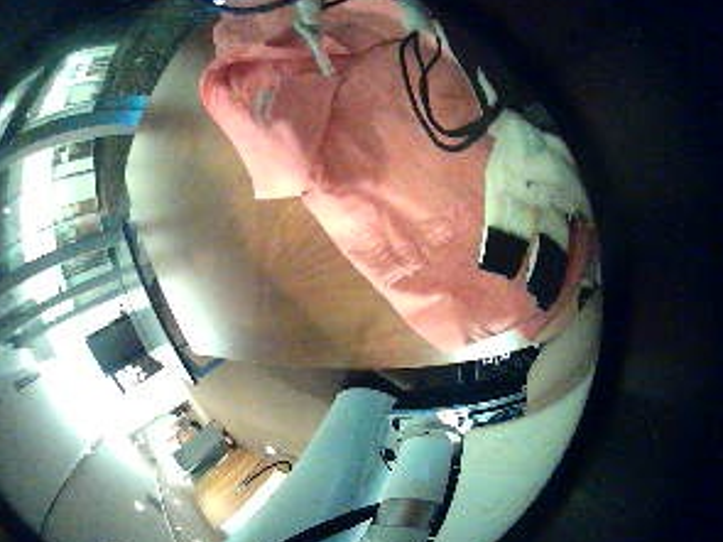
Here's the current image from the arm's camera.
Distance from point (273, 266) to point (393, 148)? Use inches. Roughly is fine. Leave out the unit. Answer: 6
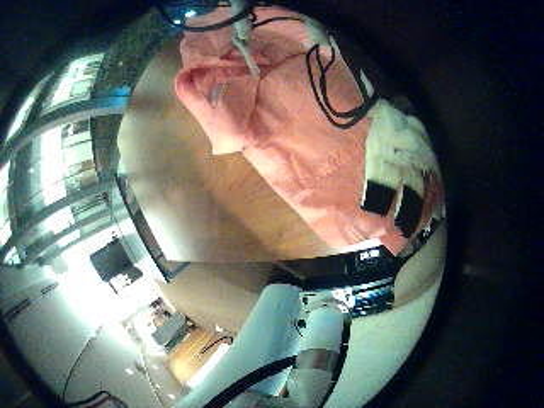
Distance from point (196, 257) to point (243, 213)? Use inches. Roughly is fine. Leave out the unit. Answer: 8
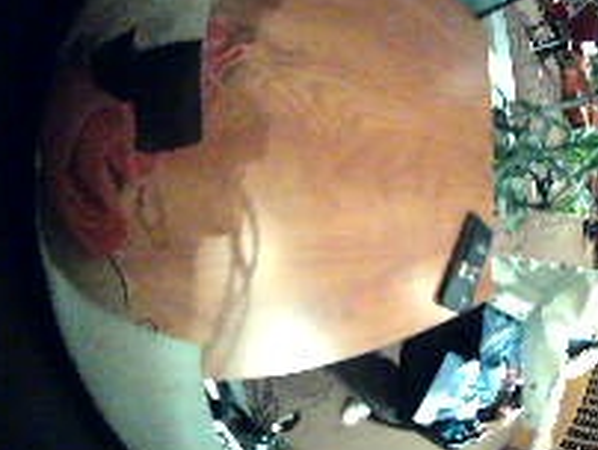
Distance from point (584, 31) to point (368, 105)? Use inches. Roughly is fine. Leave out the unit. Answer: 101
